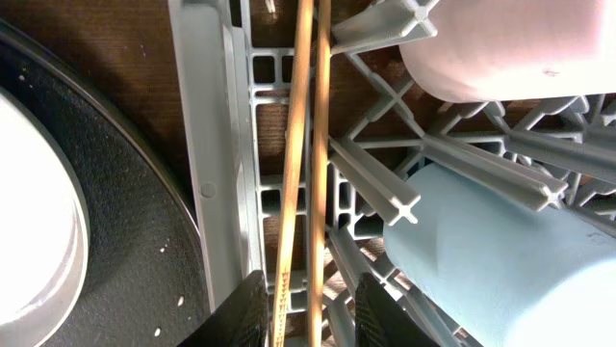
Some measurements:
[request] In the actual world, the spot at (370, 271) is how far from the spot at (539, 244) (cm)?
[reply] 6.6 cm
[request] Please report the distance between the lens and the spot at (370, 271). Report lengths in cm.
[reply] 14.3 cm
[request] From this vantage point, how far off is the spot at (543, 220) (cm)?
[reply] 11.1 cm
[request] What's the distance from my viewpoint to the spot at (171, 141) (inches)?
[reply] 6.5 in
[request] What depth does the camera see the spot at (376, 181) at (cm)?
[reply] 10.9 cm
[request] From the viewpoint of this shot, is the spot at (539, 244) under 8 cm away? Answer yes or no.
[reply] no
